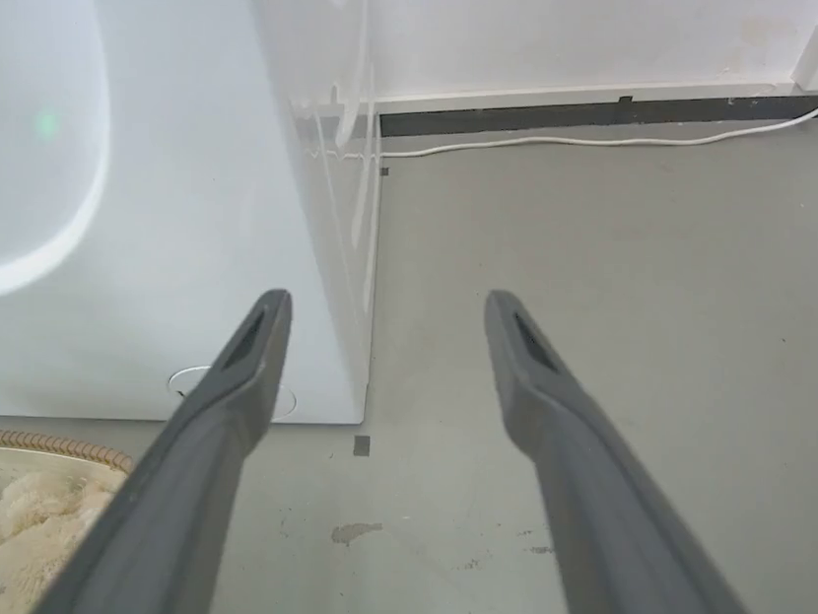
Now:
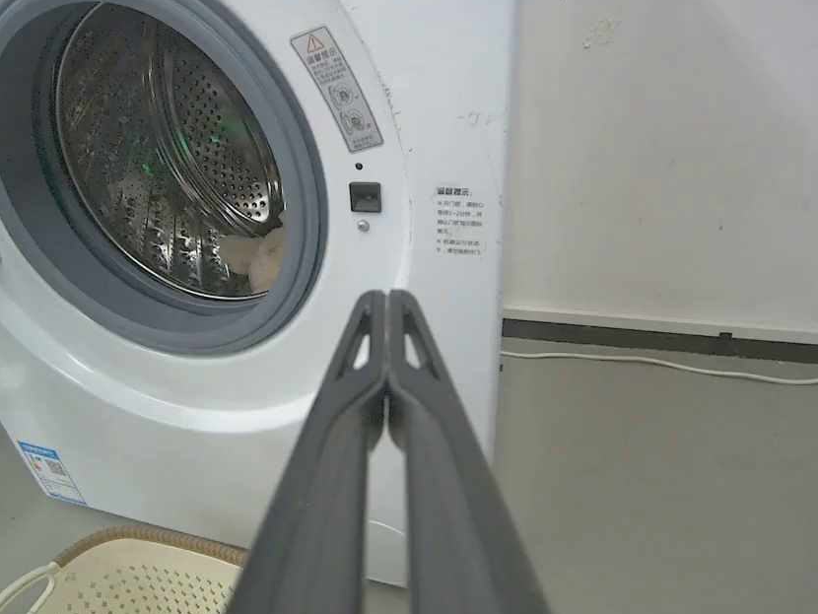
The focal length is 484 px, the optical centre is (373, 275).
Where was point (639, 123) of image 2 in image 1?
out of view
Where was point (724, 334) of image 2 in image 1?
[624, 98]
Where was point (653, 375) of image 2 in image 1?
[549, 156]
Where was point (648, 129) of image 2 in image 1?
out of view
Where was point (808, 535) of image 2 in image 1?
[700, 297]
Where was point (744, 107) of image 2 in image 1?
out of view
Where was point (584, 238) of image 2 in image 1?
out of view
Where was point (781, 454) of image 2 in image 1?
[676, 220]
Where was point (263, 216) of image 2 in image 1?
hidden
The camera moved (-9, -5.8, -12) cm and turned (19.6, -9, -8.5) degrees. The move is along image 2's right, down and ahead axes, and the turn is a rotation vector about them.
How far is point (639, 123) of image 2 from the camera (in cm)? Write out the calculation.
Match in image 1: out of view, so can't triangulate
Depth ≈ 74.2 cm
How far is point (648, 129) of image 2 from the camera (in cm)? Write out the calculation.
Match in image 1: out of view, so can't triangulate
Depth ≈ 74.2 cm
